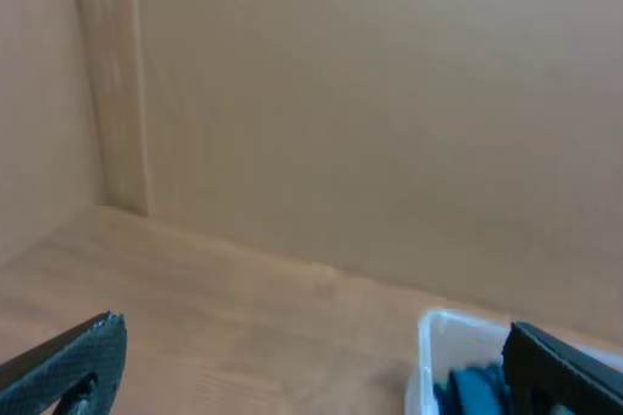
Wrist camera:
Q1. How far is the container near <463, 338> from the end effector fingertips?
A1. 43.9 cm.

